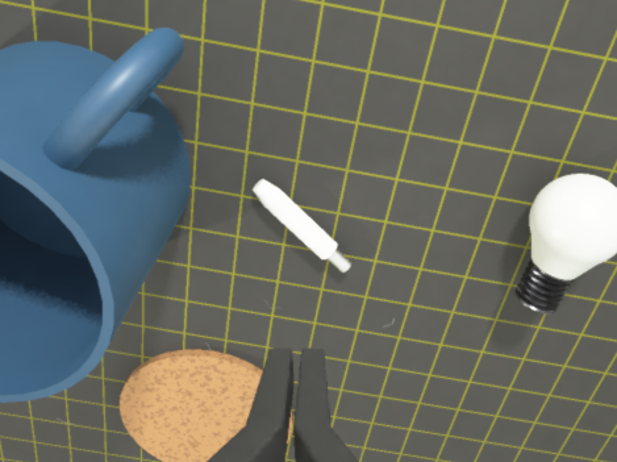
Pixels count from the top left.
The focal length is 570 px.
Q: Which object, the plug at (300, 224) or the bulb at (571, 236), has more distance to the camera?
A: I think the plug.
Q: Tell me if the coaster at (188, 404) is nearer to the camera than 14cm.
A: nope
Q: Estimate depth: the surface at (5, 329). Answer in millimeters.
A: About 202mm.
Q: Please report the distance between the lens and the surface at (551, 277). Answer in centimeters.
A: Close to 20.2cm.
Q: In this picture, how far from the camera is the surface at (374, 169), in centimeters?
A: 21.3cm or so.
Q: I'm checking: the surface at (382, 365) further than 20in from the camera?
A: nope
